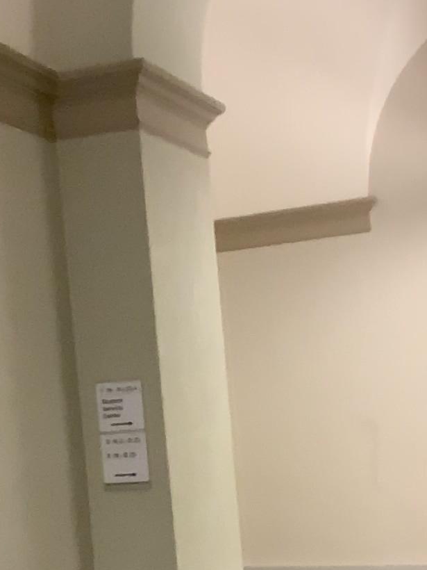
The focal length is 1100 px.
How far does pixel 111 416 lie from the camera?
4431 millimetres

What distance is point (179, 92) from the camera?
4759mm

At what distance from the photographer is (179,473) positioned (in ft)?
15.2

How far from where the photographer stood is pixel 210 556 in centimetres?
477

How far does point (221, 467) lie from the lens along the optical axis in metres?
4.92

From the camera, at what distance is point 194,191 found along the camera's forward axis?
4.94 m

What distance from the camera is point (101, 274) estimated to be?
14.8ft

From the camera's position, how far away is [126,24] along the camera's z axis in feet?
15.1

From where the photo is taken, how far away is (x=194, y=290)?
4.97m
